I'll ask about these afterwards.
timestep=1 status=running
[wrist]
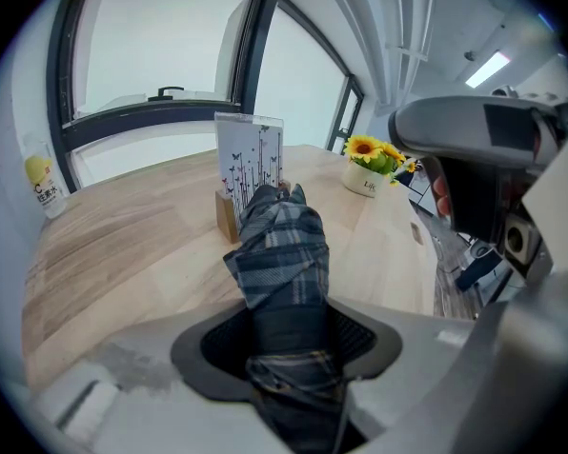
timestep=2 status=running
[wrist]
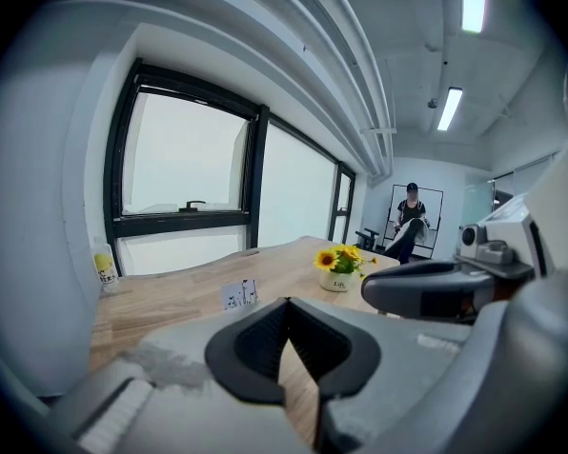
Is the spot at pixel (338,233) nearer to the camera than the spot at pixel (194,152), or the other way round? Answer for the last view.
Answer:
The spot at pixel (194,152).
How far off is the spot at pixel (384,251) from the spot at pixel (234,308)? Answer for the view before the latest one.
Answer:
Roughly 25.5 centimetres.
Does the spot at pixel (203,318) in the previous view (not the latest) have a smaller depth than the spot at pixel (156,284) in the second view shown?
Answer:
Yes.
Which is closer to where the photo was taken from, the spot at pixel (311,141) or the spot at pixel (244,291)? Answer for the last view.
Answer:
The spot at pixel (244,291).
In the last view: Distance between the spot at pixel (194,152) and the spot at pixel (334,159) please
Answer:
Roughly 195.6 centimetres.
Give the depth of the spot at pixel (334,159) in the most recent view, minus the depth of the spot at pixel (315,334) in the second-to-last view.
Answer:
197.1 centimetres.
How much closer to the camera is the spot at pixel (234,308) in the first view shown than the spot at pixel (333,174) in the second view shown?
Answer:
211.6 centimetres.
